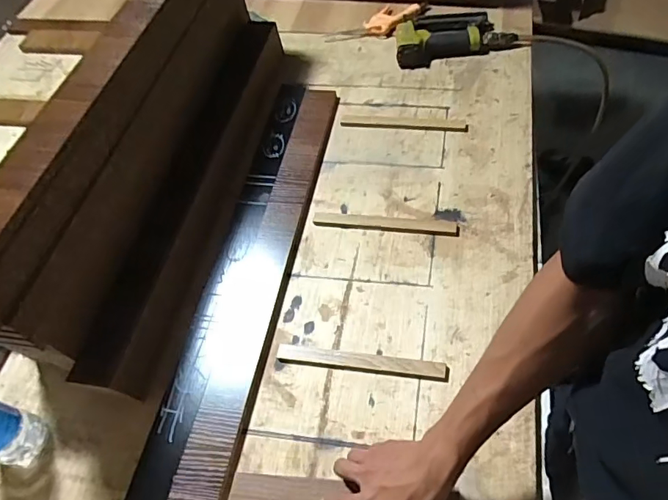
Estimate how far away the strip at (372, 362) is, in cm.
65.4
